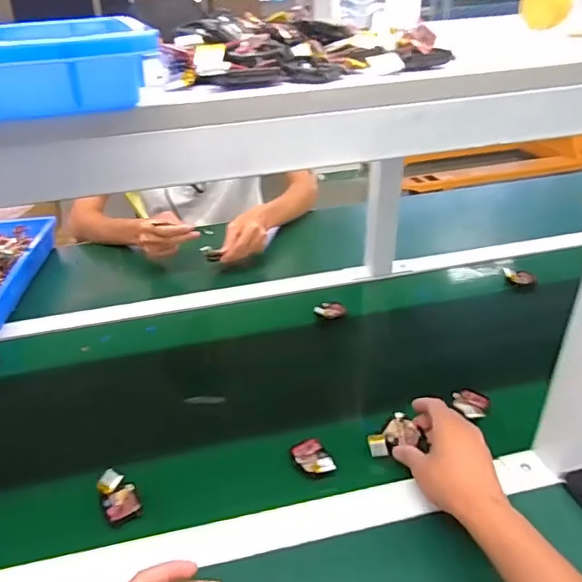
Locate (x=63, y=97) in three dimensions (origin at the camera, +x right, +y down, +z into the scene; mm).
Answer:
(-133, -112, 271)

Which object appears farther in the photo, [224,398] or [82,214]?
[224,398]

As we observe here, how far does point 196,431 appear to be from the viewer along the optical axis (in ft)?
4.00

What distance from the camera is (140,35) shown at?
27.8cm

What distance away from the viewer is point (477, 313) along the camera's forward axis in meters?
0.92

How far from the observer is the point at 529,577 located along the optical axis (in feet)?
1.37

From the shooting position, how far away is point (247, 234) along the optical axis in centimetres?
91.0

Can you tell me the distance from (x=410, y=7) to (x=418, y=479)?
596mm

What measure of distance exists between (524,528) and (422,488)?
3.58 inches

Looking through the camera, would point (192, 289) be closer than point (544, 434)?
No

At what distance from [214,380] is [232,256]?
396mm

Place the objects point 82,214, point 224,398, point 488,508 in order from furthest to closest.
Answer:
point 224,398 > point 82,214 > point 488,508

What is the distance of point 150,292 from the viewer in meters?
0.95

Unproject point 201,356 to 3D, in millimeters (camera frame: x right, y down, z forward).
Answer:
(-218, 148, 1177)

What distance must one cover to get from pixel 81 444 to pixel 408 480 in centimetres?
95.9

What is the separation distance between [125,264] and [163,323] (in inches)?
9.95

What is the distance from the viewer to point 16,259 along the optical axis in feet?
2.83

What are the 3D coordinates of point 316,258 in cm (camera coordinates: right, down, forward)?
(4.1, -7.0, 103.6)

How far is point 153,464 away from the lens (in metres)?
0.57

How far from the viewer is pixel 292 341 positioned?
1.04 meters

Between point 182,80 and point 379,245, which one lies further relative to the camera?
point 379,245

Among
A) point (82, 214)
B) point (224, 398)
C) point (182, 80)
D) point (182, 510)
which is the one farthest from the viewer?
point (224, 398)

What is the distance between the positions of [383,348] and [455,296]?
0.15 metres
